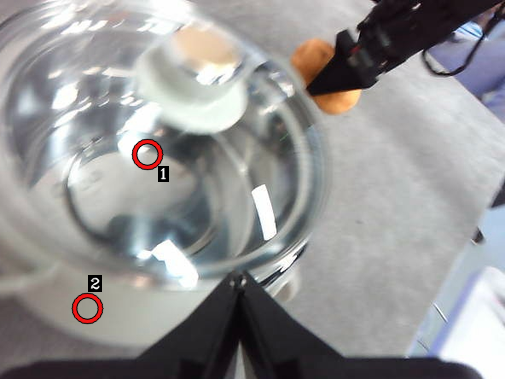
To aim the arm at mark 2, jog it 90 millimetres left and 67 millimetres down.
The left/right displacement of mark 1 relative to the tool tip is 89 millimetres left.
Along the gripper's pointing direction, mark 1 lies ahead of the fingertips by 256 millimetres.
